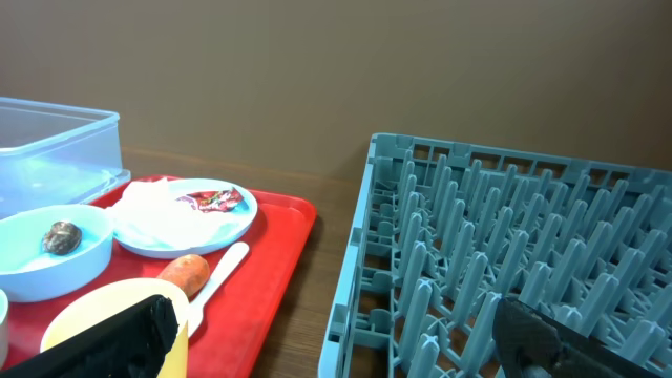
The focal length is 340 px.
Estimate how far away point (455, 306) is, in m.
0.32
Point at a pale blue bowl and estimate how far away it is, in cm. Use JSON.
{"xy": [40, 276], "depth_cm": 29.5}
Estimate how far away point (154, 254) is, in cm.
37.2
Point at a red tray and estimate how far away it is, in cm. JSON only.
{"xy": [227, 340], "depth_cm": 29.8}
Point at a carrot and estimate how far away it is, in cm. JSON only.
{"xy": [185, 272], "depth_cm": 32.0}
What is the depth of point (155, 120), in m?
0.66
